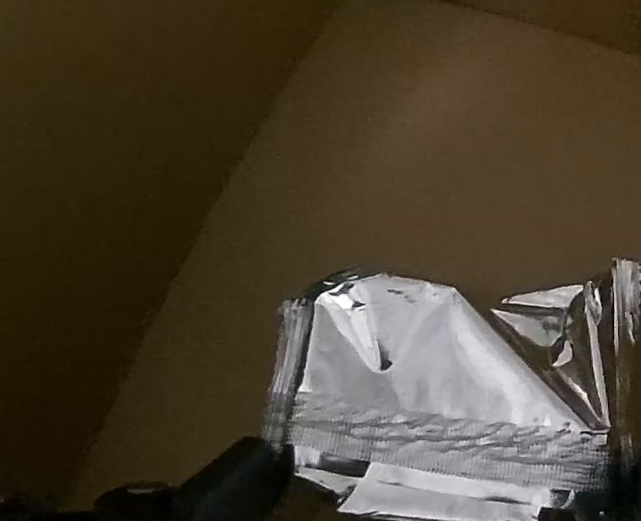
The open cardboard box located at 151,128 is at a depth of 20 centimetres.
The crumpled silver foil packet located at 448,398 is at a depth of 13 centimetres.
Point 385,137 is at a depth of 21 centimetres.
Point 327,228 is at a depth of 21 centimetres.
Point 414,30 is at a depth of 22 centimetres.
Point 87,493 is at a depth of 21 centimetres.
